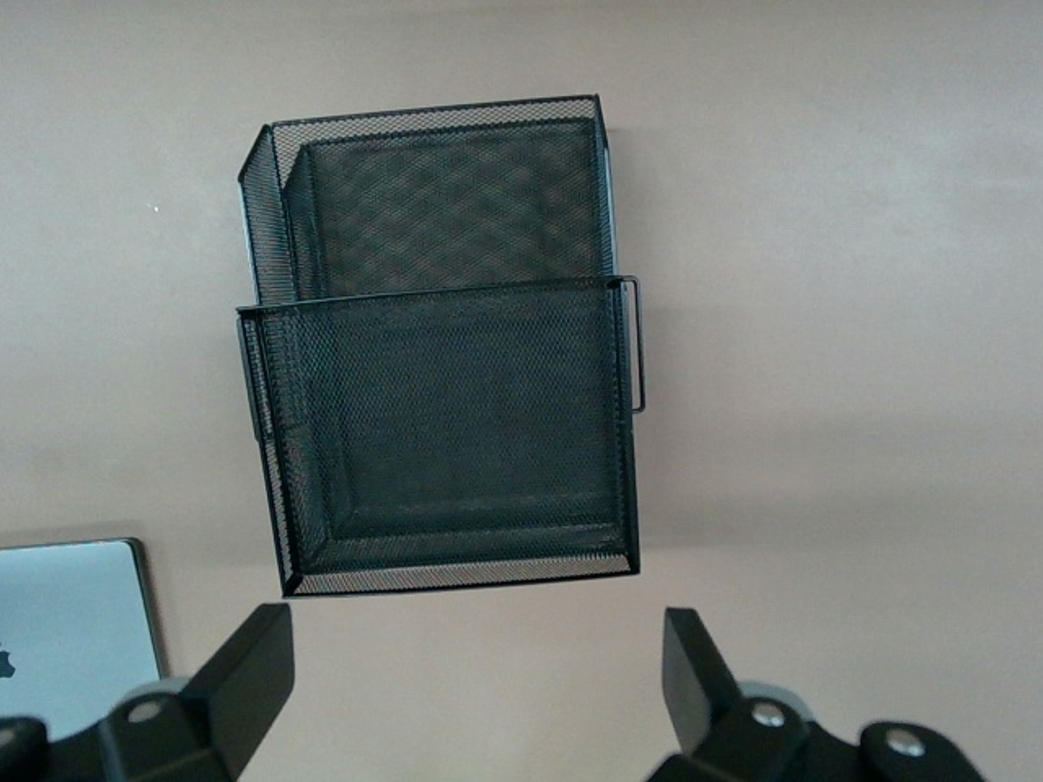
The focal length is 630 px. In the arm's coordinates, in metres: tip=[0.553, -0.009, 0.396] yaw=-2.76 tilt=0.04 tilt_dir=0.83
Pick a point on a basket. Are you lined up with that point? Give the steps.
Basket: at (447, 432)
Spot straight below the gripper: (523, 402)
Error right in the picture ≈ -0.067 m
Error up in the picture ≈ -0.026 m
Picture right, in the arm's axes = (cos(yaw), sin(yaw)) = (cos(-2.76), sin(-2.76)) = (-0.928, -0.372)
Picture up, in the arm's axes = (-sin(yaw), cos(yaw)) = (0.372, -0.928)
Move = error right × picture right + error up × picture up = -0.067 × (-0.928, -0.372) + (-0.026) × (0.372, -0.928) = (0.053, 0.049) m
Goal = tip + move = (0.553, -0.009) + (0.053, 0.049) = (0.606, 0.040) m
Distance to move = √(0.053² + 0.049²) = 0.072 m
Lined up (within 0.02 m)? 0.072 ≥ 0.02, so no
